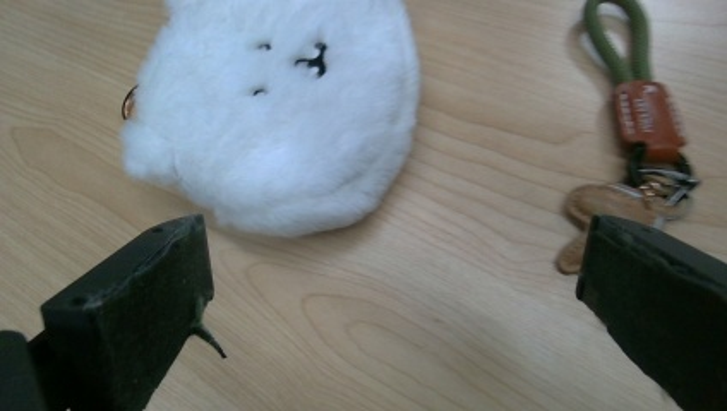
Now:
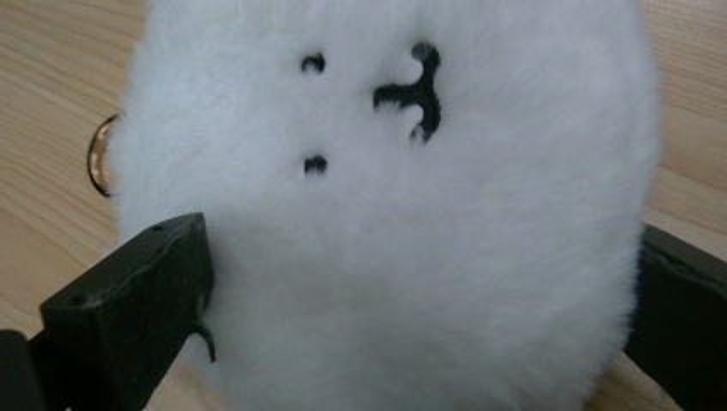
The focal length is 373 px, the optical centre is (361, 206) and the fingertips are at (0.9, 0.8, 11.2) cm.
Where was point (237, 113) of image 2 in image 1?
[218, 64]
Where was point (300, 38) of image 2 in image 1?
[259, 34]
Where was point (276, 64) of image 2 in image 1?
[244, 44]
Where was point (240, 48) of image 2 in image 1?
[226, 35]
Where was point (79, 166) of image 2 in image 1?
[113, 112]
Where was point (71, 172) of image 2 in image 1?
[108, 115]
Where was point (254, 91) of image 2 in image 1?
[230, 55]
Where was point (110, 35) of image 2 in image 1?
[139, 42]
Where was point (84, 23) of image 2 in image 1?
[123, 35]
